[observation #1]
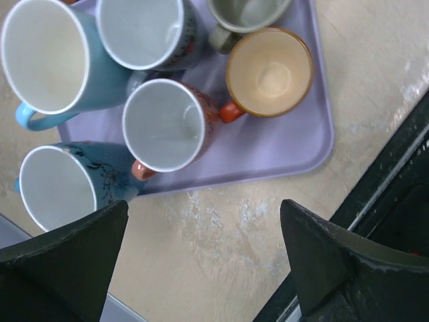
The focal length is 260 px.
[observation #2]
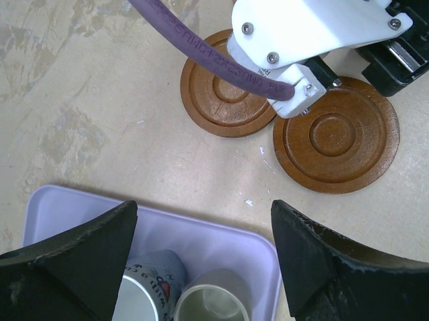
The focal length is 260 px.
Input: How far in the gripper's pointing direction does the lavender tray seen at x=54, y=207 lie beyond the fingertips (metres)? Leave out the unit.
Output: 0.094
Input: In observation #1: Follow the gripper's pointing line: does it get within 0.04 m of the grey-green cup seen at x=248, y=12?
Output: no
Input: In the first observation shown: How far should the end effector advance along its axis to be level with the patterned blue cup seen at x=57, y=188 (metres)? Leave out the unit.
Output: 0.069
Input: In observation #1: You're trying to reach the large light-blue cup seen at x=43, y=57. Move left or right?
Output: left
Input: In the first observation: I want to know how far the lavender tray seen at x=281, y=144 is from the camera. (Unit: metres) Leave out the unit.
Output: 0.257
